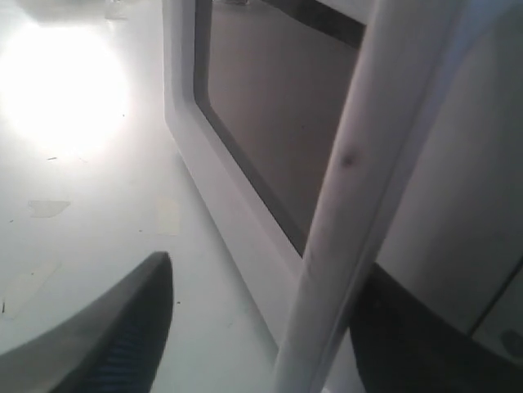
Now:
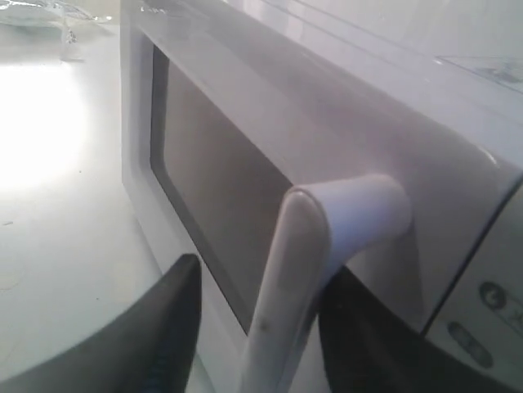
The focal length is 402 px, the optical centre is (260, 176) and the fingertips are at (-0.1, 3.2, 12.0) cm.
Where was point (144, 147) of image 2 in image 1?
[187, 76]
